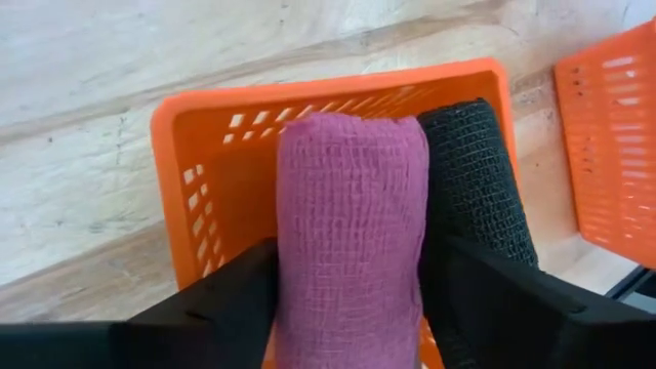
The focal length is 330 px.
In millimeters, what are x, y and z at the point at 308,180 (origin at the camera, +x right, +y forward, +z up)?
(-6, 81, 2)

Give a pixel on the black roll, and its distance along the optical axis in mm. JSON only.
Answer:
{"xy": [474, 185], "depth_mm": 105}

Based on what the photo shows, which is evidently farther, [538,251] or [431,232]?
[538,251]

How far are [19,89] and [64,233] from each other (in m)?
0.051

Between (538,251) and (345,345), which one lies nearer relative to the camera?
(345,345)

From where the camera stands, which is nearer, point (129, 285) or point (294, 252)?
point (294, 252)

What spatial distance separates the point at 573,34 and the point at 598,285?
0.641ft

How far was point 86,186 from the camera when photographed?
4.75 inches

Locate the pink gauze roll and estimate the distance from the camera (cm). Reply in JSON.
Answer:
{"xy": [349, 236], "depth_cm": 8.3}

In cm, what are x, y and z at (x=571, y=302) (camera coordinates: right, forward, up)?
(4.5, 6.1, -2.1)

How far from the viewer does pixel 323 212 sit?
8.3 cm

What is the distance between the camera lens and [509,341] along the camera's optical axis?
0.072 metres

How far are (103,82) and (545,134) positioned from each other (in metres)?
0.244

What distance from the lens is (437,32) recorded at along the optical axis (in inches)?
6.90

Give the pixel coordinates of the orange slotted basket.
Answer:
(205,133)

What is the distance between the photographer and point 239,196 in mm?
138

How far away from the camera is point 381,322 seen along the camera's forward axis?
3.54 inches

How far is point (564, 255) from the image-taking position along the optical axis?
243 mm

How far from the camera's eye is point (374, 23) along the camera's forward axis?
160mm

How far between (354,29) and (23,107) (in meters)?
0.132
